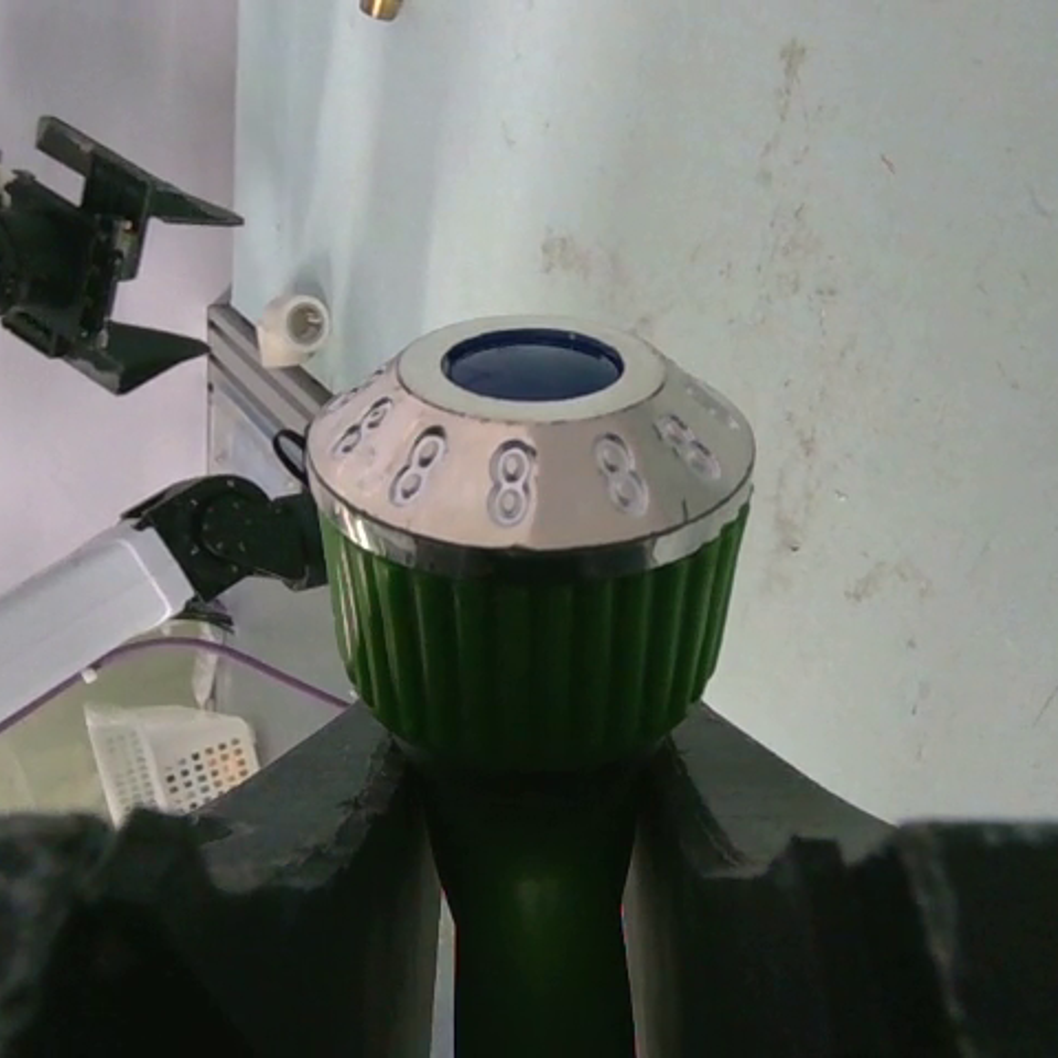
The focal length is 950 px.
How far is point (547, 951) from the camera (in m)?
0.094
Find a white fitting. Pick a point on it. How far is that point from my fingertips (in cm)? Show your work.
Where the fingertips would meet: pixel (529, 645), depth ≈ 14.9 cm
White fitting: pixel (296, 320), depth ≈ 68.2 cm
Ahead = object depth − fingertip depth = 68.2 − 14.9 = 53.3 cm
Right of the fingertips ≈ -17.0 cm
Down from the fingertips ≈ -16.9 cm
Straight-line distance = √(ahead² + right² + down²) = √(53.3² + (-17.0)² + (-16.9)²) = 58.4 cm
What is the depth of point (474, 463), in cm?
6.9
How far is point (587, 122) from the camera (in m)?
0.420
